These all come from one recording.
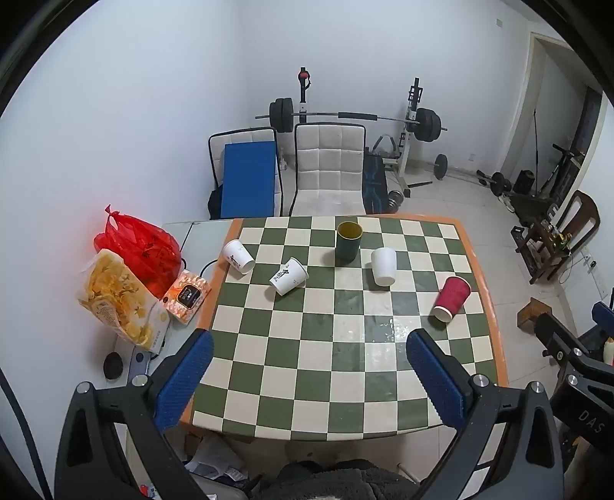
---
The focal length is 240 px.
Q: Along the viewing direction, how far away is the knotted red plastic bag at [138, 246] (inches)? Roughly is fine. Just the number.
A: 21
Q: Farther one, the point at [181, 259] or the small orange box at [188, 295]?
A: point at [181, 259]
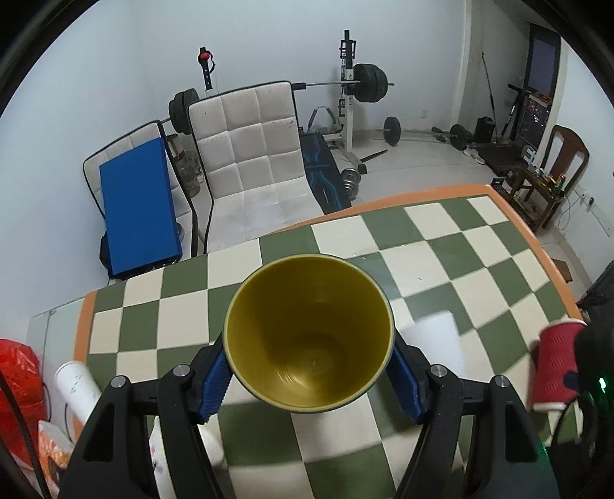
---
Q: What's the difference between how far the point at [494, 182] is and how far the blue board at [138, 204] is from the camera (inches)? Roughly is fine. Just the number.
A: 37
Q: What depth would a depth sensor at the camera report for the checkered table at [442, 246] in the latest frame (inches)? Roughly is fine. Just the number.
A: 12
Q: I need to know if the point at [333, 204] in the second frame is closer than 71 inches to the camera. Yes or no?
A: Yes
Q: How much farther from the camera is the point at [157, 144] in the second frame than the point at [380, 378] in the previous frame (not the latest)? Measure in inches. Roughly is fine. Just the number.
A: 5
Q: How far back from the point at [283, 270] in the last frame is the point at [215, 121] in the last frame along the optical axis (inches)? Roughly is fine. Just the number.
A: 23
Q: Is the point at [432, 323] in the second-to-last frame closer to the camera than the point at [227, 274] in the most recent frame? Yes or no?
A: No
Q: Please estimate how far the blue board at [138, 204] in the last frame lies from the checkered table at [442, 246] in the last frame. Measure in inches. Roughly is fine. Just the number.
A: 33
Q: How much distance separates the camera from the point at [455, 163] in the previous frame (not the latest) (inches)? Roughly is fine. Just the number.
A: 89
